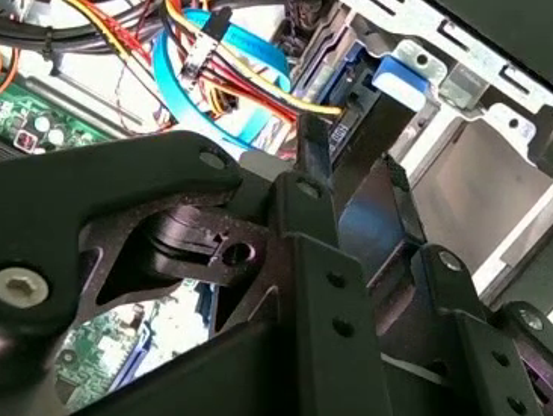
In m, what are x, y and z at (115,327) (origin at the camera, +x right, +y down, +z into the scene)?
(-0.105, 0.078, 0.395)

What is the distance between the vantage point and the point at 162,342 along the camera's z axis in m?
0.398

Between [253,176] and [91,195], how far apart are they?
0.134ft

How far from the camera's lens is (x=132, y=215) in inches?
3.62

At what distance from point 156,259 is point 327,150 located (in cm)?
5.8

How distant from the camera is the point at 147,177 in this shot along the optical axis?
97 millimetres

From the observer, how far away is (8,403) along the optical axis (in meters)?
0.068

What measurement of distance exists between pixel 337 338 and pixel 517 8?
0.116 m

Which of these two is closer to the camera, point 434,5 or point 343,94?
point 434,5

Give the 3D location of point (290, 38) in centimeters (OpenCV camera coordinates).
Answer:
(0.7, -8.1, 28.7)

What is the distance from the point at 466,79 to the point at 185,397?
0.483ft

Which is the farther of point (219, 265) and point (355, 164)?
point (355, 164)

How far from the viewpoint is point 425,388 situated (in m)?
0.090

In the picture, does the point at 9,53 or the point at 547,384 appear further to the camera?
the point at 9,53

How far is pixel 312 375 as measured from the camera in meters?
0.072

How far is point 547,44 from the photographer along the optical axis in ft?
0.517

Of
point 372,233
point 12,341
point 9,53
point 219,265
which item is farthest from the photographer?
point 9,53

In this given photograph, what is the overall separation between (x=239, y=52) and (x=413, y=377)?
0.518 ft

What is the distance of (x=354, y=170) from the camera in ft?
0.644

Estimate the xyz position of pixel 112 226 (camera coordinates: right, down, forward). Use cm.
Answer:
(-2.4, 0.3, 9.0)

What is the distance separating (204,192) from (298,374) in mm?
41

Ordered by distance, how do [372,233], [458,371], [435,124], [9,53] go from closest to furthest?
[458,371]
[372,233]
[435,124]
[9,53]

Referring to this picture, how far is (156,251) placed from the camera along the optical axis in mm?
107
